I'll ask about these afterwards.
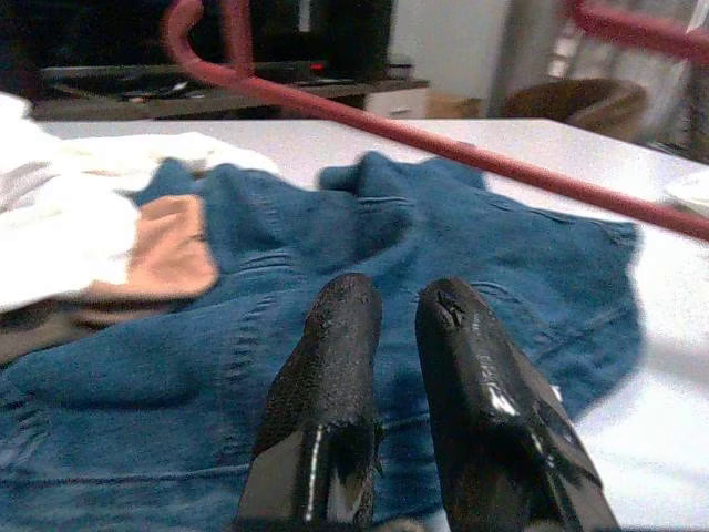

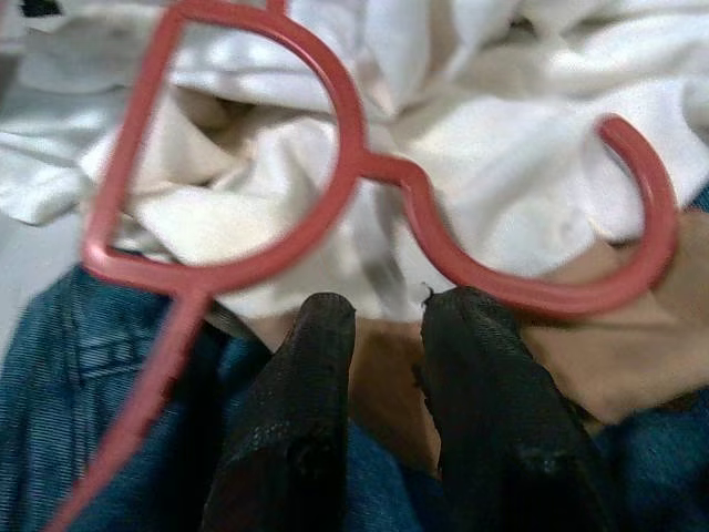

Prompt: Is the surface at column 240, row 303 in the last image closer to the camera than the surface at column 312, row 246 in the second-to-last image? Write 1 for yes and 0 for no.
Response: 1

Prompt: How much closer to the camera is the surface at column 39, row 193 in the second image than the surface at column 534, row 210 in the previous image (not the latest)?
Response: 4.7 centimetres

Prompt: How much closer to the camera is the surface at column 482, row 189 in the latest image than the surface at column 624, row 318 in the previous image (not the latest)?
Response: 6.1 centimetres

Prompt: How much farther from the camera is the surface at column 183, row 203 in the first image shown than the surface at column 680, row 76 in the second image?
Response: 11.7 centimetres

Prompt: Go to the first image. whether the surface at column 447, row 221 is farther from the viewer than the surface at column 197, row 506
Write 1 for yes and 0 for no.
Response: 1

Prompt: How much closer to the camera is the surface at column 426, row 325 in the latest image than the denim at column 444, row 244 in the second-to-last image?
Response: 13.0 centimetres

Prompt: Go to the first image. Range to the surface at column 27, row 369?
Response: 15.4 centimetres

